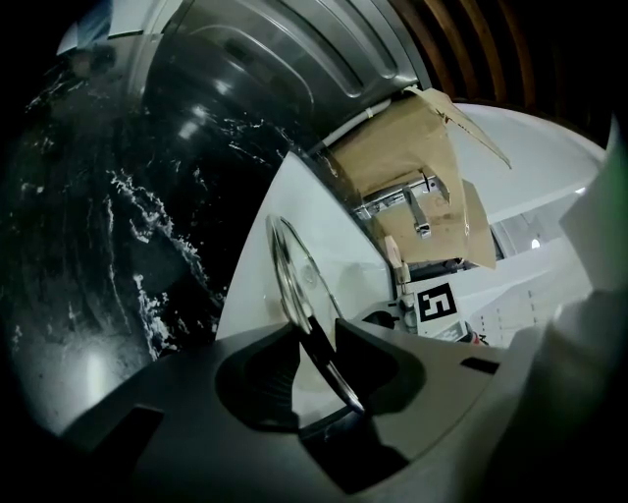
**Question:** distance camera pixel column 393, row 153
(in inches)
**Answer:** It's roughly 10.4in from the lens.

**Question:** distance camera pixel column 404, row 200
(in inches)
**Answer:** It's roughly 11.6in from the lens.

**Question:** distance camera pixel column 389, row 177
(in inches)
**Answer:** It's roughly 12.0in from the lens.

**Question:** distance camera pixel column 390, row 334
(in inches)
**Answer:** It's roughly 2.7in from the lens.

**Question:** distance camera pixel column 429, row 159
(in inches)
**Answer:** It's roughly 9.4in from the lens.

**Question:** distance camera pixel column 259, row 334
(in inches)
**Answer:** It's roughly 2.8in from the lens.

